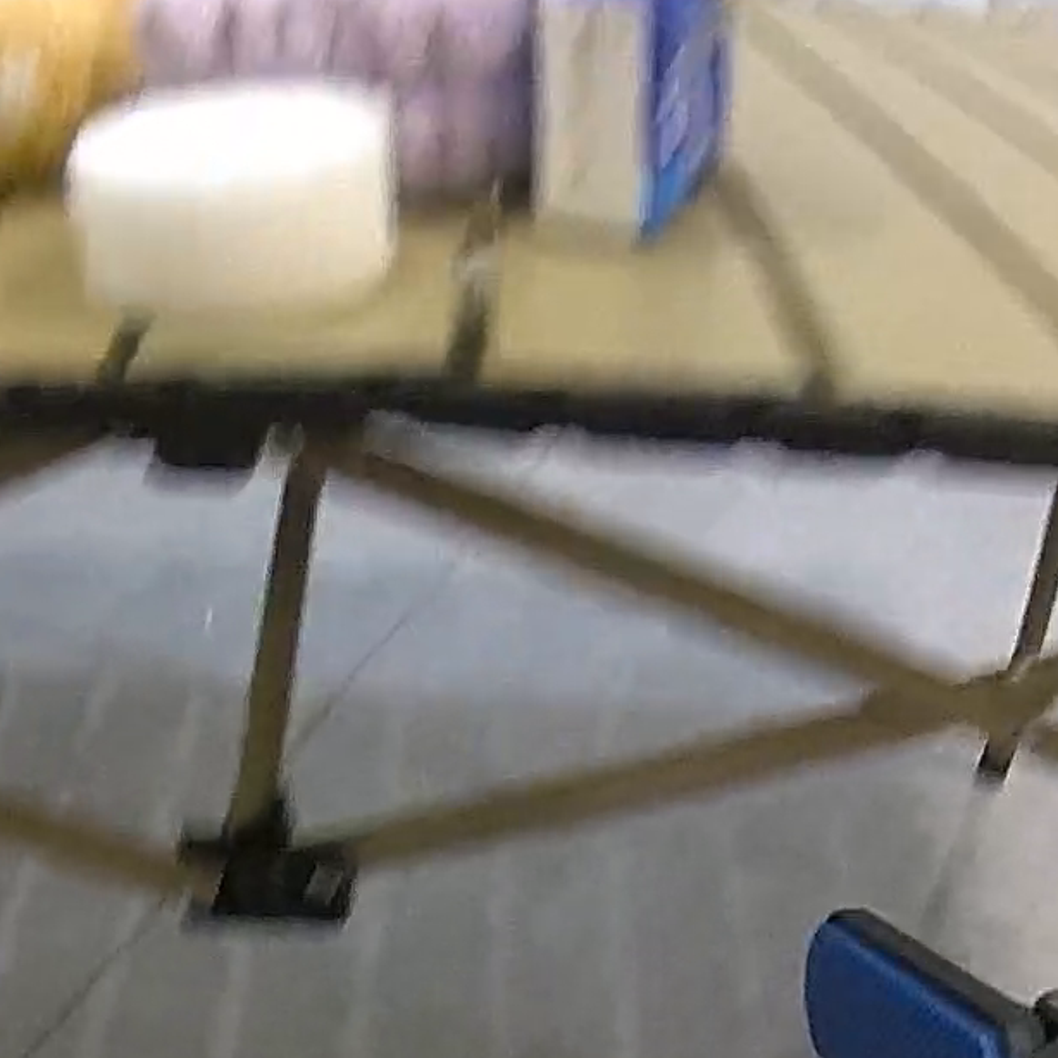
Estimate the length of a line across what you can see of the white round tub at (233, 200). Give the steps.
True size: about 6.2 cm
Edges: (68, 204), (395, 193)
Size in the image = sqrt((395 - 68)^2 + (204 - 193)^2) = 327 px
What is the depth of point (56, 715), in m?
0.94
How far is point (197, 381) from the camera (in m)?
0.21
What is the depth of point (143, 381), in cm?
21.2
